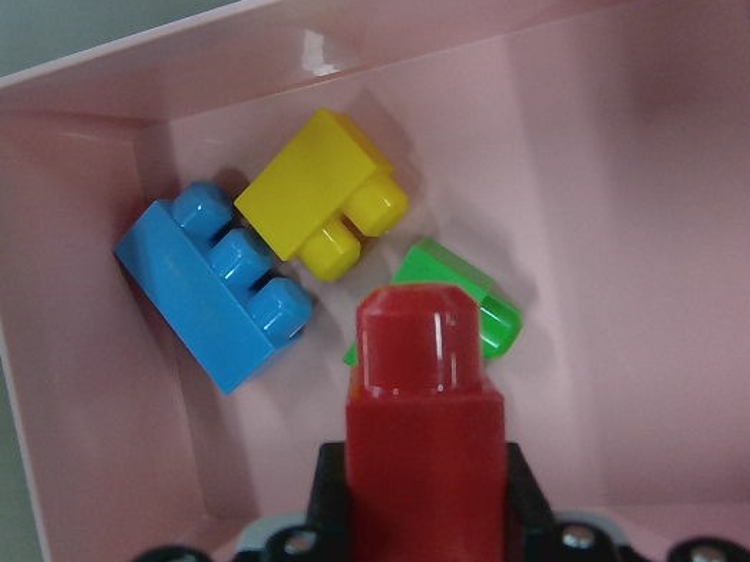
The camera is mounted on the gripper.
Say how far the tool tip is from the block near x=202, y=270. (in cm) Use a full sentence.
The Euclidean distance from the gripper fingertips to the block near x=202, y=270 is 19.2cm.
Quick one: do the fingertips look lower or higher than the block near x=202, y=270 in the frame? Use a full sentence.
In the frame, the fingertips appear lower than the block near x=202, y=270.
